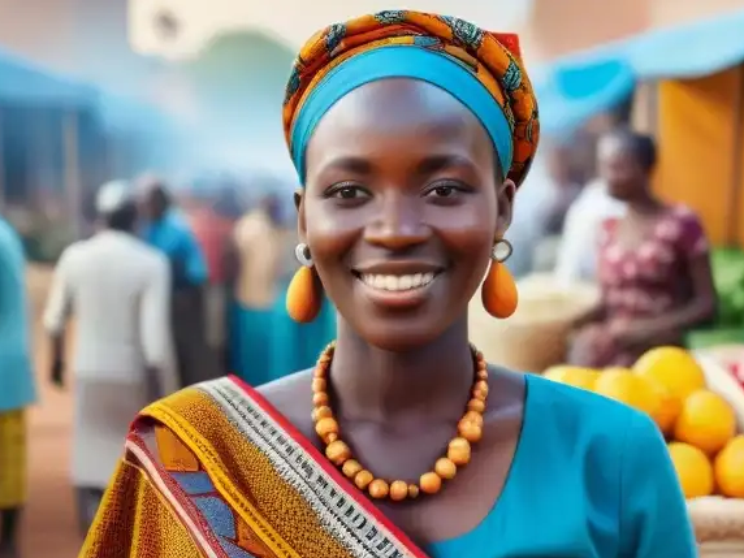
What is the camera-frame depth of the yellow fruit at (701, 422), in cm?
259.8
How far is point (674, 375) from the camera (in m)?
2.816
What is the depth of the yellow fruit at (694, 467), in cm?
244.5
